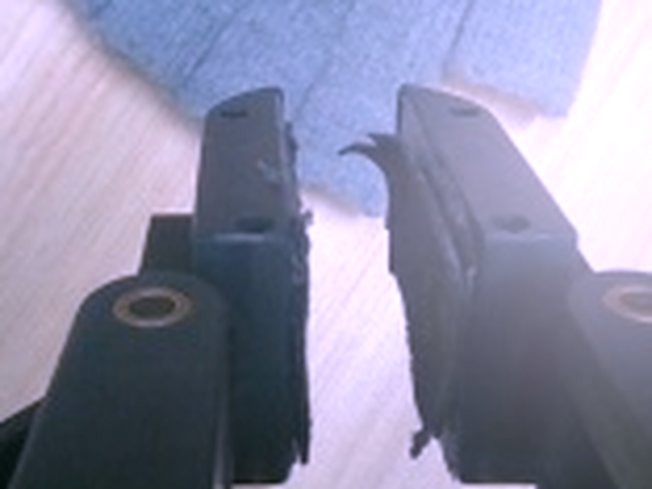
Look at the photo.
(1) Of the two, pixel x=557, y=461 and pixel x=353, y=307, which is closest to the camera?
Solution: Pixel x=557, y=461.
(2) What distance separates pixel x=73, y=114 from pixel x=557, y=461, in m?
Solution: 0.128 m.
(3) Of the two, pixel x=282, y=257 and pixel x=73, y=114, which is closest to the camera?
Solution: Pixel x=282, y=257.
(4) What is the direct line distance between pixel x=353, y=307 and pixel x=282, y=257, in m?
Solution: 0.112 m.
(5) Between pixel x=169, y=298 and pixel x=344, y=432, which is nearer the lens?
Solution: Pixel x=169, y=298.
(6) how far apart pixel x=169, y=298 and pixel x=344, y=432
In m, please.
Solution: 0.123 m.
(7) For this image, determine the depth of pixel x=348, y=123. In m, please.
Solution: 0.193 m.
